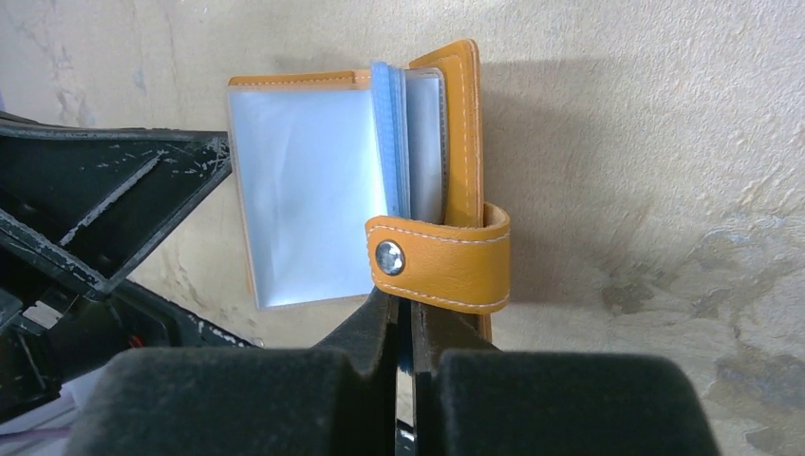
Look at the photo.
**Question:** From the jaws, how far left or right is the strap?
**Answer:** 0.4 inches right

